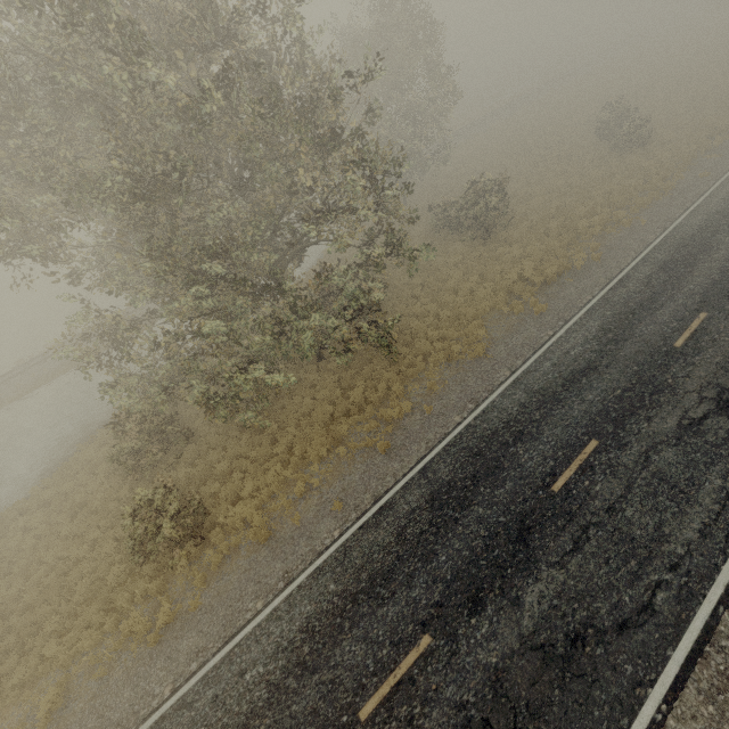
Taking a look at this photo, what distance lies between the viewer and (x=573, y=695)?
747cm

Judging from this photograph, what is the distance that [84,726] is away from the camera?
9.92 meters

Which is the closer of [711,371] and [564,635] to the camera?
[564,635]

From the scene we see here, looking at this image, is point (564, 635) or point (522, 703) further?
point (564, 635)

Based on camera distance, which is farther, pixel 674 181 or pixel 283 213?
pixel 674 181

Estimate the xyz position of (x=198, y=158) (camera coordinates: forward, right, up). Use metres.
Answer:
(9.50, -4.32, 5.36)

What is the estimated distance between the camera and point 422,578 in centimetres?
987

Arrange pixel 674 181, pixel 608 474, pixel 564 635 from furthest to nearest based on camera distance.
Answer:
pixel 674 181
pixel 608 474
pixel 564 635

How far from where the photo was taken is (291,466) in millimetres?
14445

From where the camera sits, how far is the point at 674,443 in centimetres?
1049

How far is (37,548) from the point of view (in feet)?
49.0

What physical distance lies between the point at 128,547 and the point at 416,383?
12.2 meters

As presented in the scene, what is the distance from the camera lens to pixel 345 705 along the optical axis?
27.5 ft

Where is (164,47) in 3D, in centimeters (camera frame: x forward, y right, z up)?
(911, -500, 793)

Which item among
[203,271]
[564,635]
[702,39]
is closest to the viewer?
[564,635]

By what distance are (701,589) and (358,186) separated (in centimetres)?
1369

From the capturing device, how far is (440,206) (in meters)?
24.6

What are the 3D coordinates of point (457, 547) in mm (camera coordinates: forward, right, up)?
(10172, 2591, -5102)
